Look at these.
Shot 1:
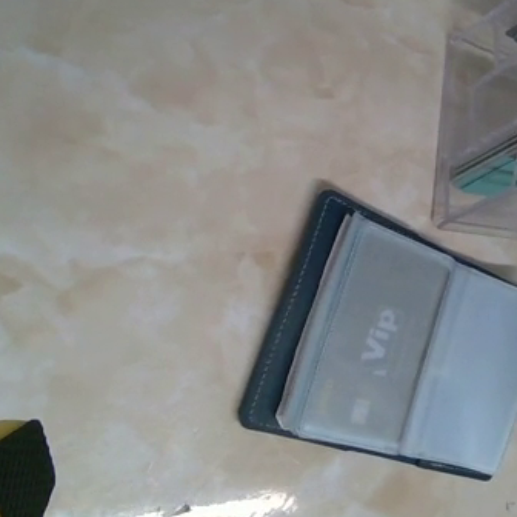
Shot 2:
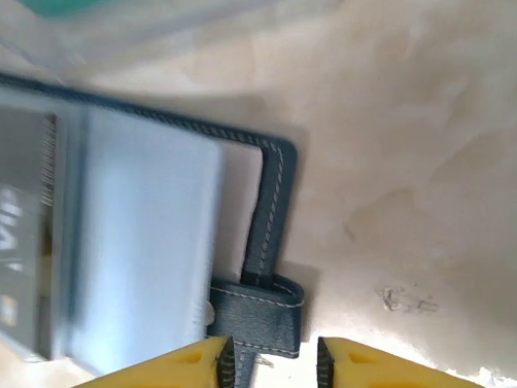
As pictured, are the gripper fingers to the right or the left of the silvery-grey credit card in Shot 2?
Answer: Right.
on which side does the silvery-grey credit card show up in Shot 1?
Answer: Right.
